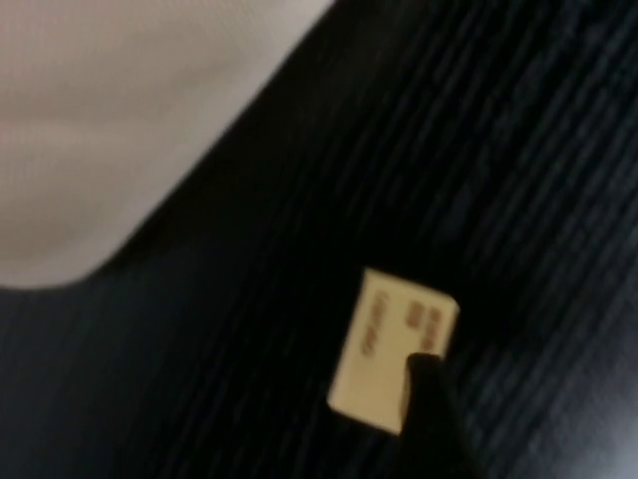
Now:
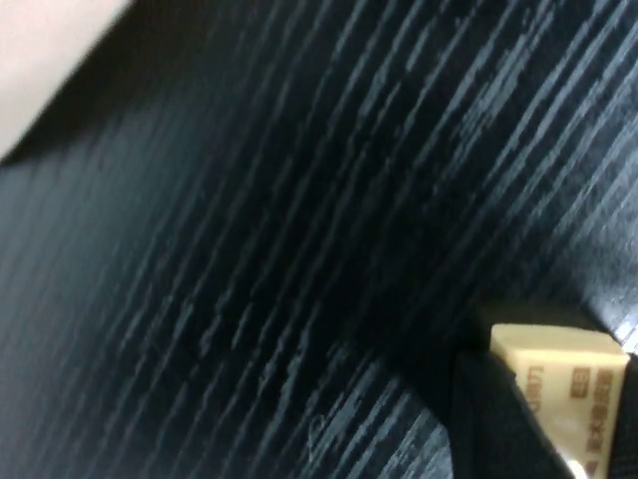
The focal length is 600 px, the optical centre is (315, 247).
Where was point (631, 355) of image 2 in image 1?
moved
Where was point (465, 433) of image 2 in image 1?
on the gripper
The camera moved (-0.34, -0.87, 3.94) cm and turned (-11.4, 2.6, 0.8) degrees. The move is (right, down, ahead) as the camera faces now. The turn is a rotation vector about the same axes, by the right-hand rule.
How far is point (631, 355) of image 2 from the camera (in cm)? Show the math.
Same point in image 1: it moved, so can't triangulate
Estimated depth ≈ 11.1 cm
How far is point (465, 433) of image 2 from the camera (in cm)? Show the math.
Same point in image 1: it moves with the camera, so can't triangulate
Estimated depth ≈ 9.7 cm
